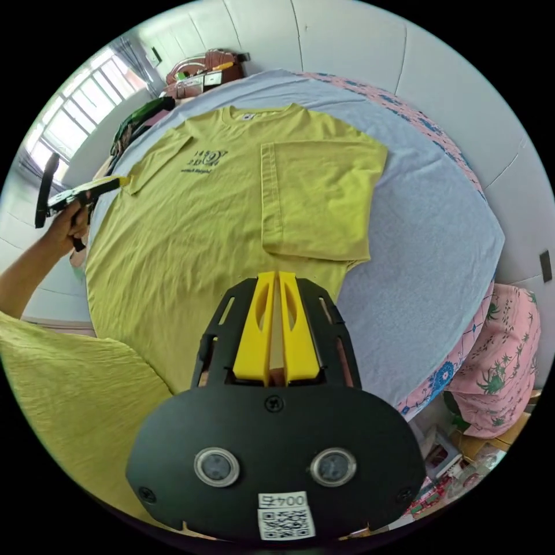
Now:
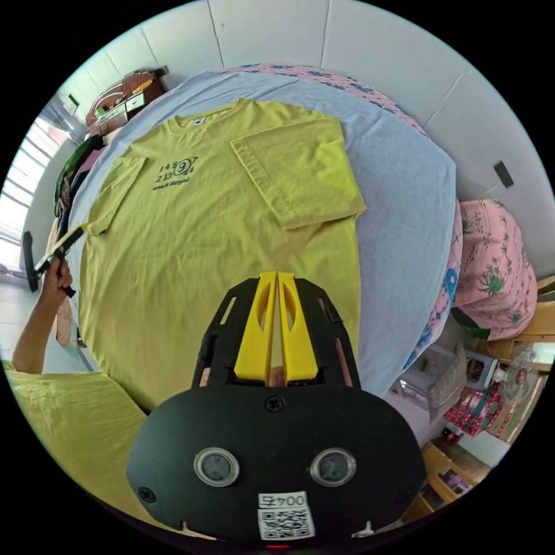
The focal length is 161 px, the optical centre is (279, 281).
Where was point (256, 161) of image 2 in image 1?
[275, 170]
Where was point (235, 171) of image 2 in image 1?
[250, 176]
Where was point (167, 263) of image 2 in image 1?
[162, 242]
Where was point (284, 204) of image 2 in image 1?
[276, 224]
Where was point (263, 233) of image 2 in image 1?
[243, 247]
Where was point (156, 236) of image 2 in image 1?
[165, 215]
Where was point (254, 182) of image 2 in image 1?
[261, 192]
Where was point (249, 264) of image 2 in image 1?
[218, 273]
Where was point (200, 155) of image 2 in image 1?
[231, 150]
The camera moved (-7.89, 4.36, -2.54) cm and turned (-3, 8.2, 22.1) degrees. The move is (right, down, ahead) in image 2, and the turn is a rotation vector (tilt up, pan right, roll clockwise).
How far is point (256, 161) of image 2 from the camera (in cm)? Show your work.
Same point in image 1: (275, 170)
Lens distortion: too large to triangulate
Estimated depth ≈ 27.1 cm
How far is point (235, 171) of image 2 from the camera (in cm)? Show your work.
Same point in image 1: (250, 176)
Lens distortion: too large to triangulate
Estimated depth ≈ 27.0 cm
